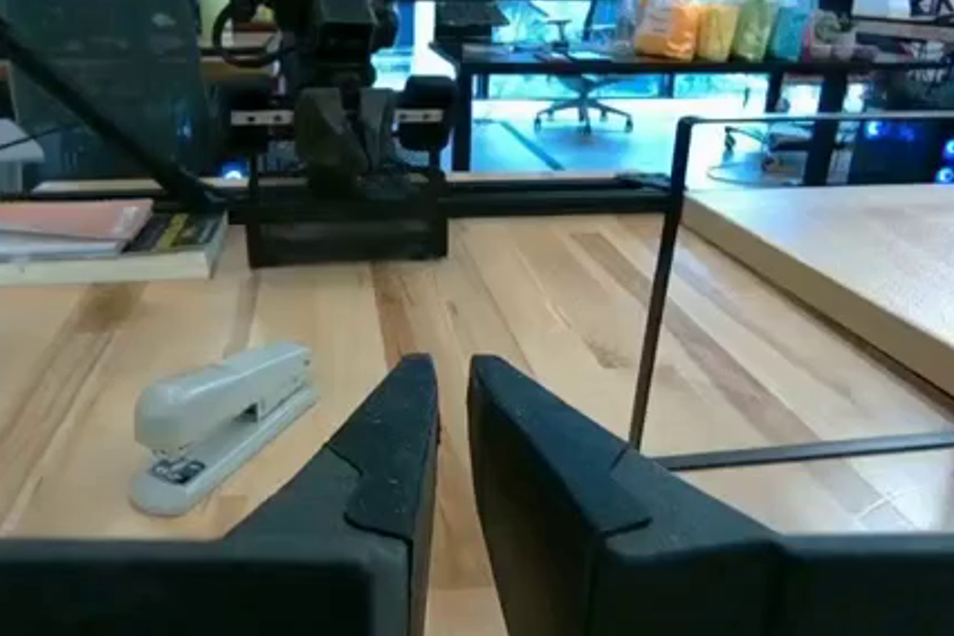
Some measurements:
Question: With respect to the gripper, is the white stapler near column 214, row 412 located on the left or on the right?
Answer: left

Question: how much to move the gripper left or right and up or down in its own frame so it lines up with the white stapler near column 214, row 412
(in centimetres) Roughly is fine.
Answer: left: 10 / down: 14

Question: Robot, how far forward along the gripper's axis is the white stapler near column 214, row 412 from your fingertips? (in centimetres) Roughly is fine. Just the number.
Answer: 22

